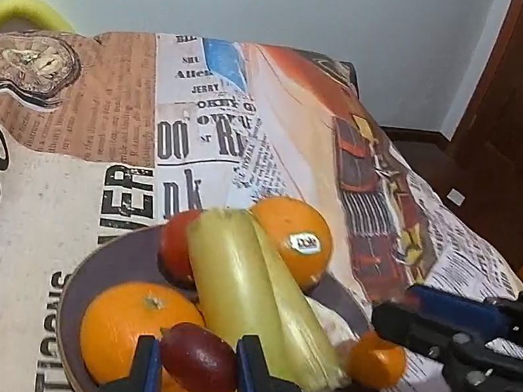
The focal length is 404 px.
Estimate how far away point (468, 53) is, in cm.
158.8
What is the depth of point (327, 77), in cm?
50.5
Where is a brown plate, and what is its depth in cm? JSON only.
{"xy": [96, 276], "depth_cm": 24.1}
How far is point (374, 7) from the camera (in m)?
1.277
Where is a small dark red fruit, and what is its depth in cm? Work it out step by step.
Pixel: (199, 369)
Endpoints: (181, 387), (216, 336)
Span in the image = √((216 − 181)² + (387 − 336)²) = 62 px
True span ≈ 1.8 cm
Distance = focal length × true span ÷ span in the image = 404 × 1.8 ÷ 62 = 11.7 cm
